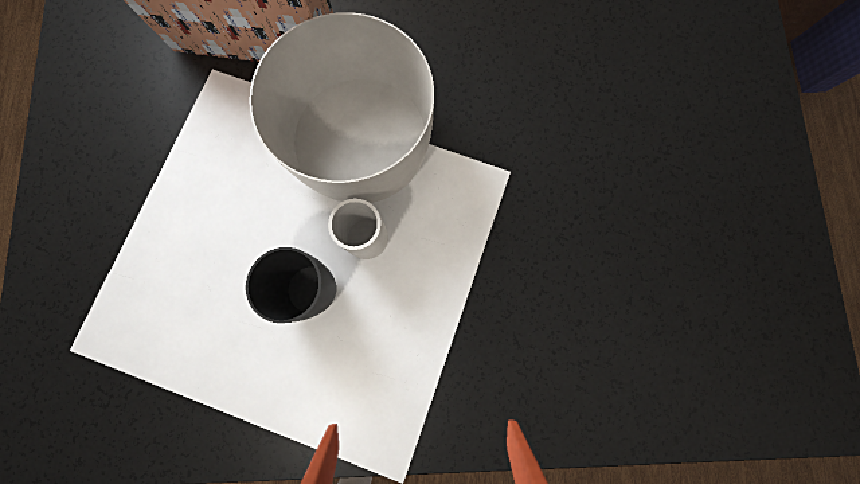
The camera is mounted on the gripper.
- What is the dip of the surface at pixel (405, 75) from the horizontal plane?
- 84°
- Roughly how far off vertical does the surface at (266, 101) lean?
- 2°
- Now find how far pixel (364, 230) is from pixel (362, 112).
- 16.4 cm
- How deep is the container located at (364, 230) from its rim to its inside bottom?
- 8.2 cm
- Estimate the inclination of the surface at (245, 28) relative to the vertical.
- 0°
